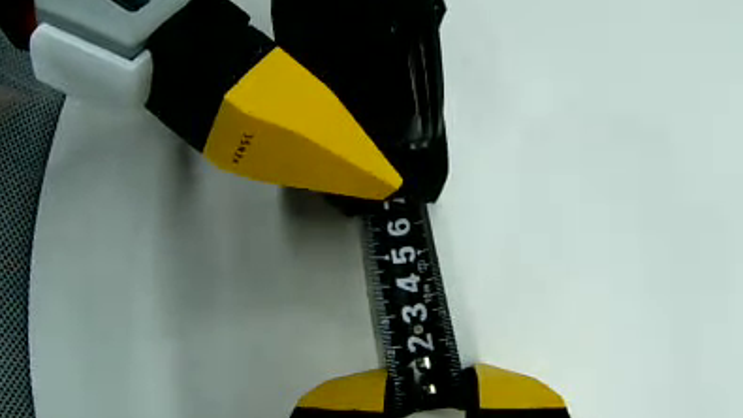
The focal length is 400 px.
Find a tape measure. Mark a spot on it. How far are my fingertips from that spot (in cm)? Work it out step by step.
Where the fingertips would meet: pixel (444, 354), depth: about 12.5 cm
Tape measure: pixel (414, 330), depth: about 11.1 cm
Ahead = object depth - fingertip depth = 11.1 - 12.5 = -1.4 cm
Right of the fingertips: about -0.9 cm
Down from the fingertips: about -1.5 cm
Distance = sqrt(ahead^2 + right^2 + down^2) = sqrt((-1.4)^2 + (-0.9)^2 + (-1.5)^2) = 2.2 cm
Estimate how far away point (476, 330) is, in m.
0.128
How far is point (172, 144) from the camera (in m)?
0.164
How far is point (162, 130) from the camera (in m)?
0.168
